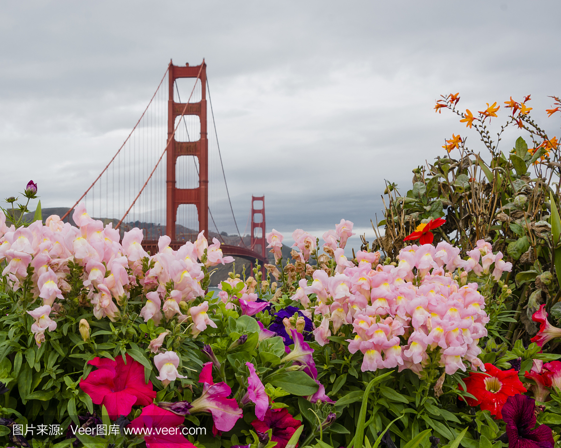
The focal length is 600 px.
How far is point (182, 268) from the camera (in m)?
0.59
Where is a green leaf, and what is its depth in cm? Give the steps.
Position in the image: (295, 383)
Endpoints: (272, 378), (318, 387)
Size in the image = √((318 − 272)² + (387 − 378)²) = 47 px
True size ≈ 4.9 cm
Depth = focal length × true size / size in the image = 600 × 4.9 / 47 = 62.6 cm
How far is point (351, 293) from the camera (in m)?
0.67
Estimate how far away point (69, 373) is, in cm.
58.7
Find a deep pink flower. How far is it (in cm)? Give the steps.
Position in the image: (118, 386)
Endpoints: (80, 380), (155, 396)
Size in the image = √((155 − 80)² + (396 − 380)²) = 77 px
True size ≈ 7.3 cm
Depth = focal length × true size / size in the image = 600 × 7.3 / 77 = 56.9 cm
